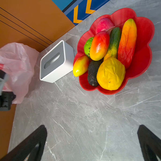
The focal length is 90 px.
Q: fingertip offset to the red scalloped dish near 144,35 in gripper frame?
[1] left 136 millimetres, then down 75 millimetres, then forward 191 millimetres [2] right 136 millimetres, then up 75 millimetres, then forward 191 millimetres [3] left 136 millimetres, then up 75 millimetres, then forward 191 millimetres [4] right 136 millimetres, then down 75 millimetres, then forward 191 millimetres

2

